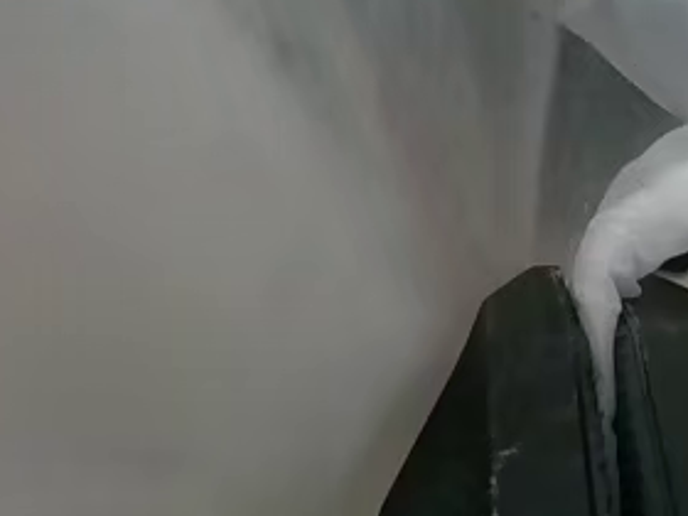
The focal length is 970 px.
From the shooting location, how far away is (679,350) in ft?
0.229

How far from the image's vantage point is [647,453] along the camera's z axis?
0.063 m

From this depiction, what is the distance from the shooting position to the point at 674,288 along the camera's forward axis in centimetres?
7.7

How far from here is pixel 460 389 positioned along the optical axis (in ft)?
0.238

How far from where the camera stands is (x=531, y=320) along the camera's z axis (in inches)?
2.97

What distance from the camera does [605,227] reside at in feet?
0.277

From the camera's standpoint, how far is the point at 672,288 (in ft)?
0.252

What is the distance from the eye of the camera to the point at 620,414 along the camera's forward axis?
0.223 feet

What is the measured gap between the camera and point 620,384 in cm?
6.9
